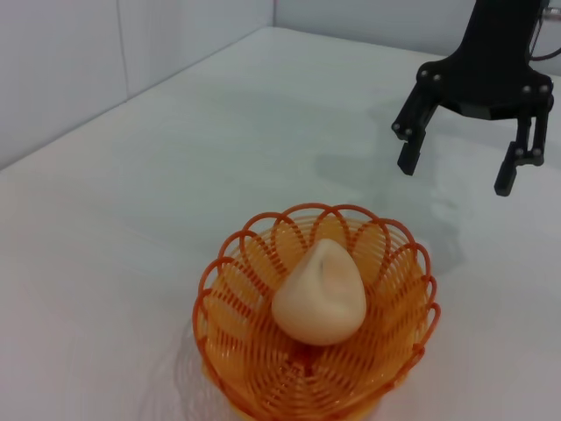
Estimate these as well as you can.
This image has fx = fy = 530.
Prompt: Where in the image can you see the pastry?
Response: column 320, row 294

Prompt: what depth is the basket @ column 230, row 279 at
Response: ~12.8 in

